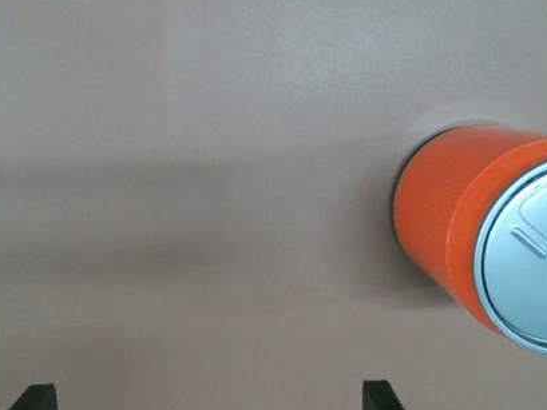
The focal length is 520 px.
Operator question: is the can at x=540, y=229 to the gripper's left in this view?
no
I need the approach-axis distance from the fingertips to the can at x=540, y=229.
227 millimetres
